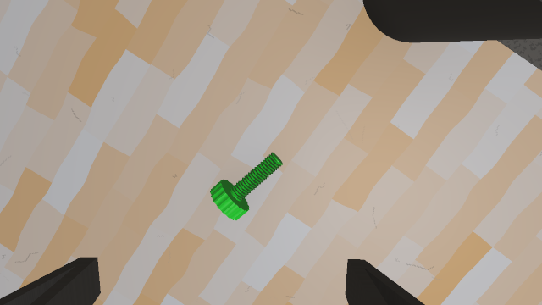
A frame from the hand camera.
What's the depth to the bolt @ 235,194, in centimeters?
16.0 centimeters
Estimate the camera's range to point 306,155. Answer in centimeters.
16.8 centimeters
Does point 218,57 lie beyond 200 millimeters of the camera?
no
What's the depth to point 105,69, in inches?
6.4 inches
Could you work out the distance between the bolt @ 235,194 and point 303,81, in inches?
2.4 inches
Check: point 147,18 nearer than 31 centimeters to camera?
yes
